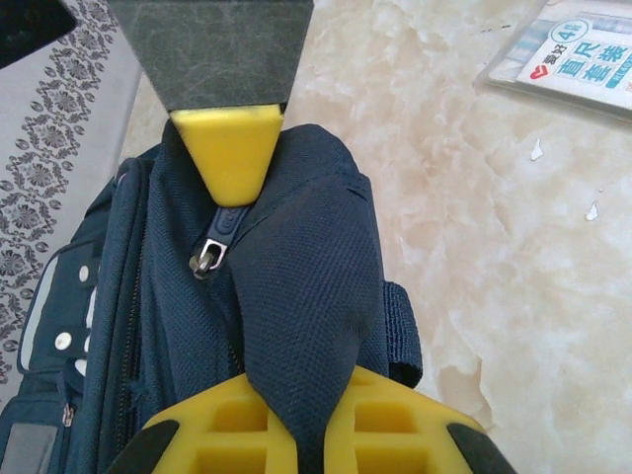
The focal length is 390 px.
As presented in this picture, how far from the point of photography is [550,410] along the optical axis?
199mm

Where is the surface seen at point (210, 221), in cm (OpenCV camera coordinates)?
(-3.4, -0.6, 13.3)

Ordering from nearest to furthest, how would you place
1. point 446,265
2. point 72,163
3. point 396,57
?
1. point 446,265
2. point 396,57
3. point 72,163

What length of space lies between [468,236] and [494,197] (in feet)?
0.099

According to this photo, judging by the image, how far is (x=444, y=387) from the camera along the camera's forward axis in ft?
0.750

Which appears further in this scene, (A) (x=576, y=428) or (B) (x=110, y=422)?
(A) (x=576, y=428)

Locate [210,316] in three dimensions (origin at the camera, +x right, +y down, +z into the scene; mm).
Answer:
(-27, 21, 106)

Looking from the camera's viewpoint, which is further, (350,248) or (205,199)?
(205,199)

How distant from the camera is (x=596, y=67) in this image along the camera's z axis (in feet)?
0.779

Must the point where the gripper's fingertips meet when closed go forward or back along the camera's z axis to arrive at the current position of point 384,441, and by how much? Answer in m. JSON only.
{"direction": "back", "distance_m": 0.034}

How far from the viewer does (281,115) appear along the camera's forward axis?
11.9 cm

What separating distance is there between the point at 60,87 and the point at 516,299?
2.010ft

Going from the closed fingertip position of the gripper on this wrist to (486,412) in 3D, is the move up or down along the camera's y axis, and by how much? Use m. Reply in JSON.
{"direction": "down", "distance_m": 0.061}

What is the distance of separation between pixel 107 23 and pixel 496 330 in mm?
705

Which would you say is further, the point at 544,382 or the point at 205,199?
the point at 544,382

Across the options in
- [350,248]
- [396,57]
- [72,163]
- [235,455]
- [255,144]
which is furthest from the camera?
[72,163]

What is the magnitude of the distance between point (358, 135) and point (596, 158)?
0.554ft

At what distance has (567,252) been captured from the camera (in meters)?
0.219

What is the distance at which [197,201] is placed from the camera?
0.443ft

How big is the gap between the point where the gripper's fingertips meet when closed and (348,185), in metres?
0.050

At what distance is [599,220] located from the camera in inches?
8.52

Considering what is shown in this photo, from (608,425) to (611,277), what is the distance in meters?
0.074

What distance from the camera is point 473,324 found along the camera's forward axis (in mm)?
232

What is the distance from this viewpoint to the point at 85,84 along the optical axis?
566 millimetres

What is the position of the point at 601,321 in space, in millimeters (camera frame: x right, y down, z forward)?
(153, 42, 200)

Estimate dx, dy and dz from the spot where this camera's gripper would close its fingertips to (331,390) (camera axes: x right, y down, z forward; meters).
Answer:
(0.003, -0.009, -0.028)

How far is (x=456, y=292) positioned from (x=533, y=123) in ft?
0.406
